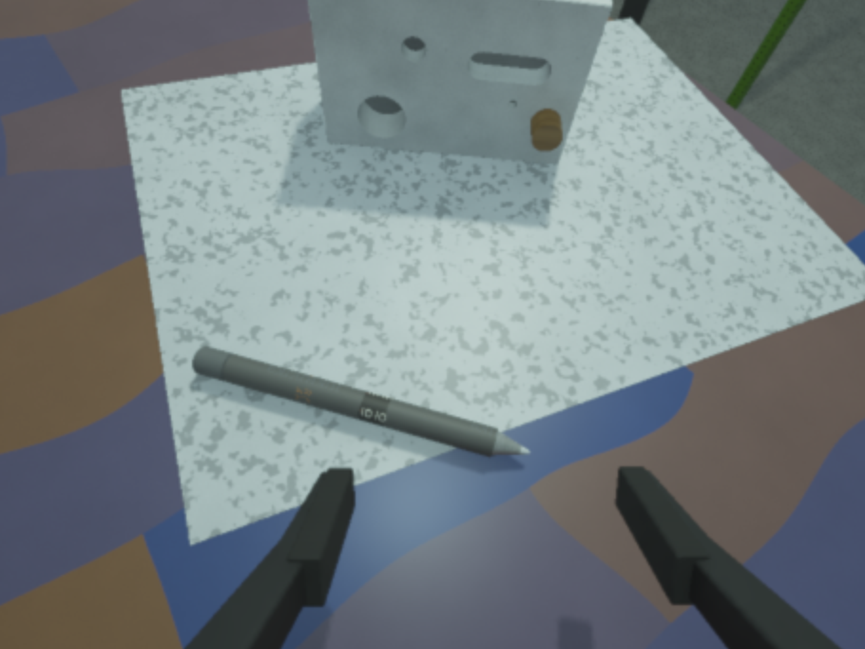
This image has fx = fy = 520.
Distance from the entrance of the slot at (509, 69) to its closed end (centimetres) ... 1.2 centimetres
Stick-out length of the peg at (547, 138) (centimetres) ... 1.2 centimetres
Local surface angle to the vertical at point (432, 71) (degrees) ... 0°
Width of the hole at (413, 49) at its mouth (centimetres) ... 1.1 centimetres
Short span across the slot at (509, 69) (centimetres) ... 1.2 centimetres
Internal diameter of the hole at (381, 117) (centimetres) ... 2.3 centimetres
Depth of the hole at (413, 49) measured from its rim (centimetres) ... 0.8 centimetres
